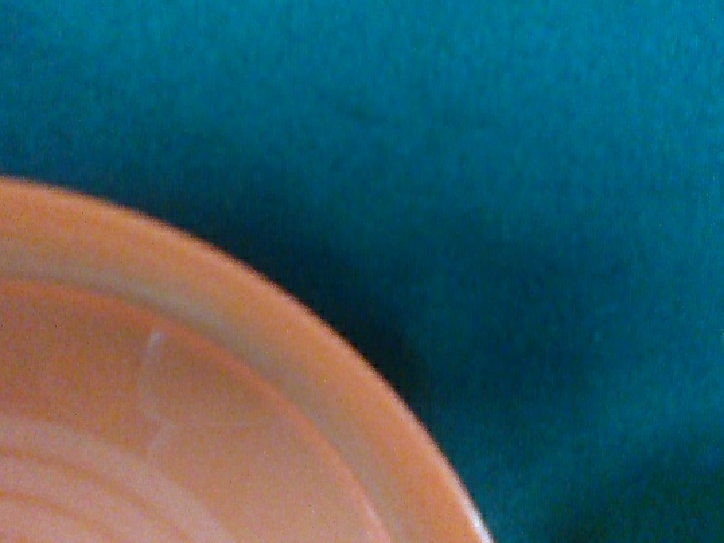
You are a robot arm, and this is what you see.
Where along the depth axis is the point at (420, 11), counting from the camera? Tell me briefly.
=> Relative to the camera, the point at (420, 11) sits at a depth of 13.6 cm.
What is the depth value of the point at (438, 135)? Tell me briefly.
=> From where the picture was taken, the point at (438, 135) is about 13.7 cm away.
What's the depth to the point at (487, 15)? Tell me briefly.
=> The estimated depth of the point at (487, 15) from the camera is 13.6 cm.
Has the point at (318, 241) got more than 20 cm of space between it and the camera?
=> no
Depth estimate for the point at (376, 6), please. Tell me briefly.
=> Along the camera's viewing axis, the point at (376, 6) is 13.6 cm out.
